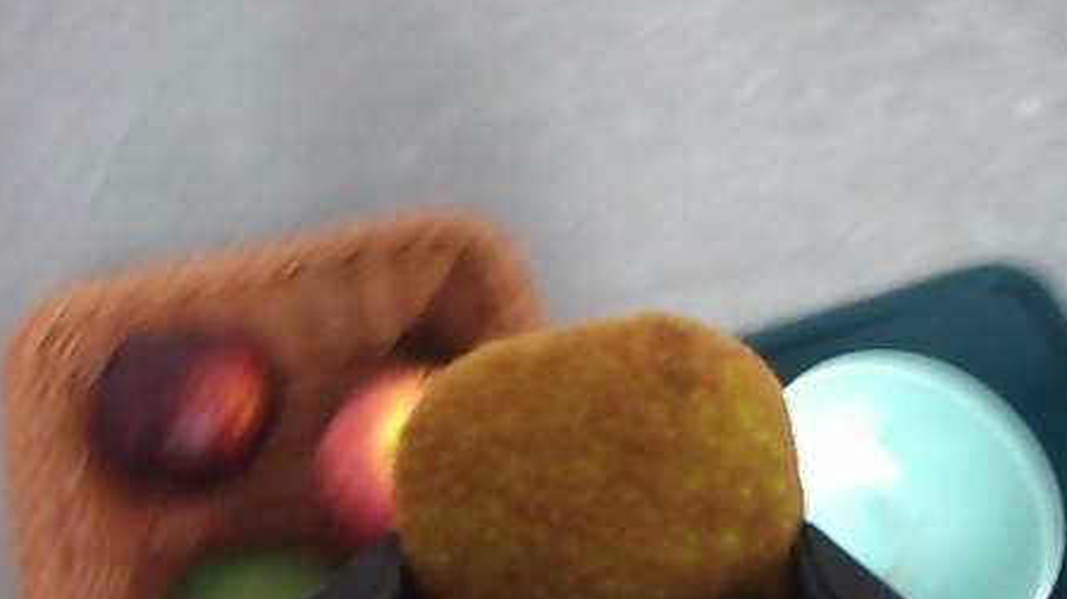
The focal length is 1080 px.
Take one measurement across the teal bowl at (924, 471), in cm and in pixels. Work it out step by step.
True span ≈ 12.3 cm
Edges: (799, 374), (1054, 579)
Span in the image = √((1054 − 799)² + (579 − 374)²) = 327 px
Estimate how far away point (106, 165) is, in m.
0.512
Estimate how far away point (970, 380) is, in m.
0.501
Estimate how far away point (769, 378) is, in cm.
11.5
